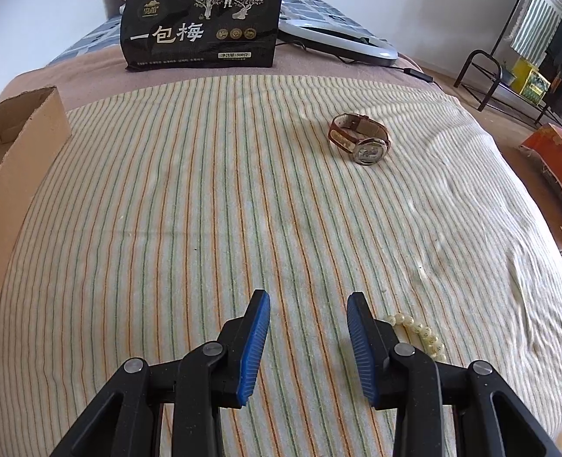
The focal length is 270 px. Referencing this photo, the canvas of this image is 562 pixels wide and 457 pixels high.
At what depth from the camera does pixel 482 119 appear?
3.966 ft

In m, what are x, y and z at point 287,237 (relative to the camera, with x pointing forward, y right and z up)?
(0.182, 0.005, -0.006)

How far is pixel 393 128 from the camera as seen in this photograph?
0.279 m

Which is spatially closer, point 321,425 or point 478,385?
point 478,385

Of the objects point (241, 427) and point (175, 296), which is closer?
point (241, 427)

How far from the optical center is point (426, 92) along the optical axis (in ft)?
1.215

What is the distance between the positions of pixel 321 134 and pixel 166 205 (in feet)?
0.517

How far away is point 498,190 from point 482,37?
7.034 ft

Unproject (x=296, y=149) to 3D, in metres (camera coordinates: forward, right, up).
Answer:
(0.229, 0.013, 0.069)

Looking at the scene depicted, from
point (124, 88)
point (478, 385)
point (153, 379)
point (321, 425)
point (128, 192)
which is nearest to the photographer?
point (478, 385)

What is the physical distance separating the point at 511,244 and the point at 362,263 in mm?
185

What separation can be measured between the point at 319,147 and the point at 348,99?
0.120 m

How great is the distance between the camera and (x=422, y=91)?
1.205 feet

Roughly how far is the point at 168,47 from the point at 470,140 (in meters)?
0.455

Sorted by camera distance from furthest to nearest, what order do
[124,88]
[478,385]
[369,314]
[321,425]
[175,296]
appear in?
[124,88], [175,296], [321,425], [369,314], [478,385]

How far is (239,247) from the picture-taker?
0.171 meters

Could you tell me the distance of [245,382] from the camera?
69 mm

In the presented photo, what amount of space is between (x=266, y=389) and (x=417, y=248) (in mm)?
152

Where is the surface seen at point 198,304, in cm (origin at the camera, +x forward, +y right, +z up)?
(14.7, -4.9, -4.4)

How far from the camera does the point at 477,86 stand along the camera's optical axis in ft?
5.052

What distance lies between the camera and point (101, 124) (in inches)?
9.06

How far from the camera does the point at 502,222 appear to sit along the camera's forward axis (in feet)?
0.727

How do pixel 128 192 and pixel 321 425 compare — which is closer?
pixel 321 425
